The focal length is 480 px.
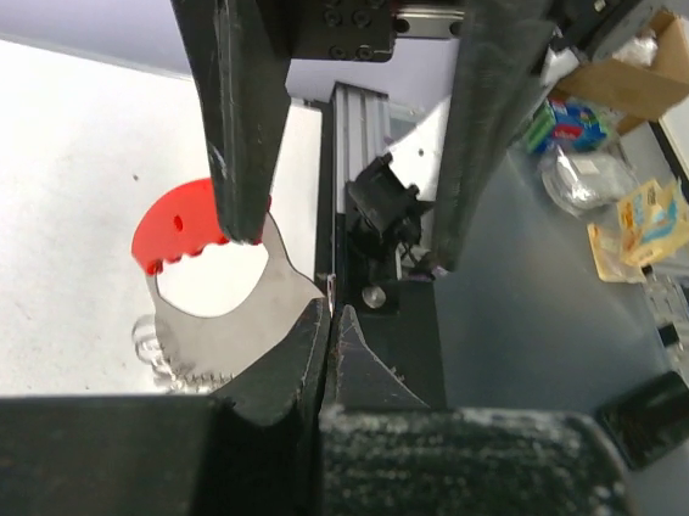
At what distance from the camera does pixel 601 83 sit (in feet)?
2.661

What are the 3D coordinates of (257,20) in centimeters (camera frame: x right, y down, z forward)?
(-2.4, -6.5, 13.1)

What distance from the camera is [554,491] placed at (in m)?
0.030

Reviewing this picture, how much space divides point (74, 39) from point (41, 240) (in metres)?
0.366

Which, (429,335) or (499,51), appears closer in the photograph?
(499,51)

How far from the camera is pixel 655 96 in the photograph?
0.841 metres

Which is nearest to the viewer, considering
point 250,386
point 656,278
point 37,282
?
point 250,386

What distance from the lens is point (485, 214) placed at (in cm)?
73.4

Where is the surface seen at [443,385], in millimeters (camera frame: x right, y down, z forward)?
(118, 151, 569)

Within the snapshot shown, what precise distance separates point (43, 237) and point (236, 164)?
491 millimetres

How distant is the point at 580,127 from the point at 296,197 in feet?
1.640

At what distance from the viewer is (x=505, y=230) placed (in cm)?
73.0

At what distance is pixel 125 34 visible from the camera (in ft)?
2.310

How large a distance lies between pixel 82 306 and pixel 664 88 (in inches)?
37.79

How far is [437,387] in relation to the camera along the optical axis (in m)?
0.565

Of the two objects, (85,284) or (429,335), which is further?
(429,335)

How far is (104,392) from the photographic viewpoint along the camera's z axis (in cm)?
46.4

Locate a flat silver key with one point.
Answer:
(247, 314)
